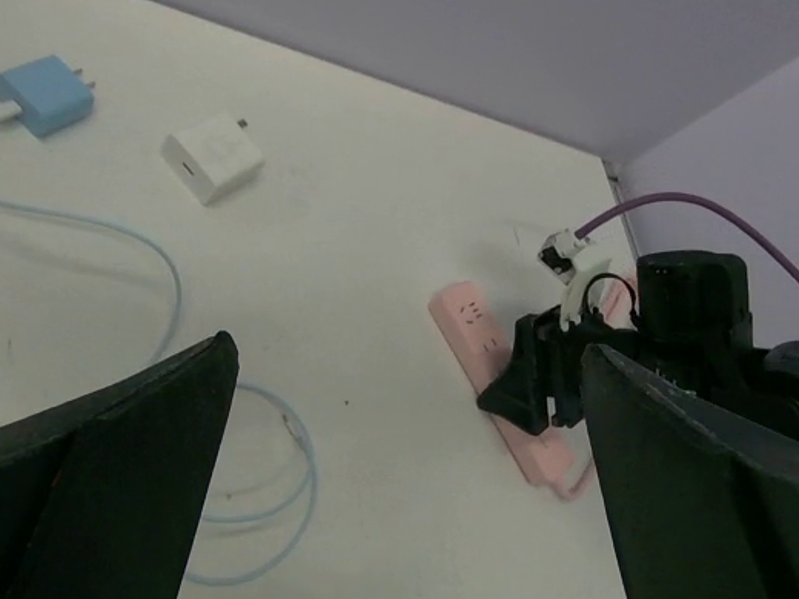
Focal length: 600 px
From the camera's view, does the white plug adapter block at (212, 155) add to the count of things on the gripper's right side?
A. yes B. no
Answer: B
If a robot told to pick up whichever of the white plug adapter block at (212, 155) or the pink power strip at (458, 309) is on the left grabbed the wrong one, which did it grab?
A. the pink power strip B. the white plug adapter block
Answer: A
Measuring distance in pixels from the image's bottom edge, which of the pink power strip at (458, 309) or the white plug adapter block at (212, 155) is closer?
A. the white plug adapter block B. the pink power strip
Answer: B
